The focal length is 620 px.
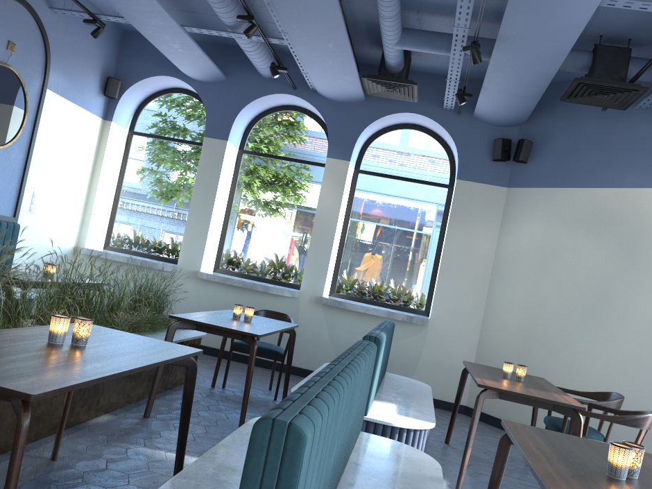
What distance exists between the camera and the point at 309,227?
8.05m

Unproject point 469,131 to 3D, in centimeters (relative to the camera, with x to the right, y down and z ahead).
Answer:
(170, -134, 735)

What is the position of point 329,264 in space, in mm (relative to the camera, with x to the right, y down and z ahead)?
(46, 246, 7516)

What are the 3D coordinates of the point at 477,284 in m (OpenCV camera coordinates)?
(1.77, 0.46, 7.19)

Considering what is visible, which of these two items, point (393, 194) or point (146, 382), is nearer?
point (146, 382)

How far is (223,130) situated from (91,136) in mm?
1703

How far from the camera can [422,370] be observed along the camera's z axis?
7.21 meters

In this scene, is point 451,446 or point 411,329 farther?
point 411,329

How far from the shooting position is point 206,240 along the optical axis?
7.73 meters

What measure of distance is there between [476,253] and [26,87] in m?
5.29

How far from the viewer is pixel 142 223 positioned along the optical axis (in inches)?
331

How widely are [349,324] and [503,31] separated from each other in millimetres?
3789

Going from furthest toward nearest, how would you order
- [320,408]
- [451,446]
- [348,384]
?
[451,446], [348,384], [320,408]

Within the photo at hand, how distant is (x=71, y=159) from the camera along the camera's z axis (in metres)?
7.51

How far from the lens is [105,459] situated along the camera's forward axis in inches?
136

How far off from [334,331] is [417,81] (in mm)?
3185

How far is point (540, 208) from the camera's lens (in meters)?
6.81

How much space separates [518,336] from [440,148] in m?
2.58

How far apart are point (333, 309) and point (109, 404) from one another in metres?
3.51

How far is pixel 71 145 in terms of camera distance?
24.5 ft

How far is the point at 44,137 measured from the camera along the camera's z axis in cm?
692

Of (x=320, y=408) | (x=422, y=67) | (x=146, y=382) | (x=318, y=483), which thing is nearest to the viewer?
(x=320, y=408)

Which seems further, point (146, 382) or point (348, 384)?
point (146, 382)
